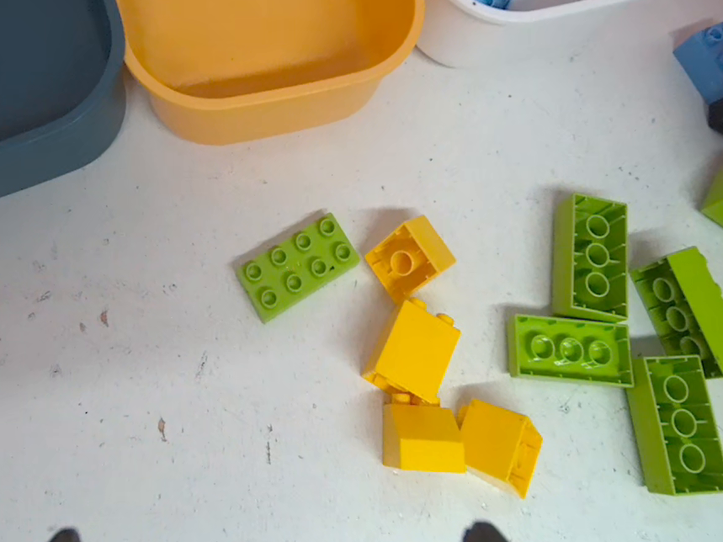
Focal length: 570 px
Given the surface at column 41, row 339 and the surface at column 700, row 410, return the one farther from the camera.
The surface at column 700, row 410 is the farther one.
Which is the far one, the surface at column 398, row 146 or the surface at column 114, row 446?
The surface at column 398, row 146 is further.
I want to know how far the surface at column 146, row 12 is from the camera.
The camera is 33.3 centimetres from the surface at column 146, row 12.
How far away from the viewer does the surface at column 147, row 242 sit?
Somewhere near 30.5 centimetres.
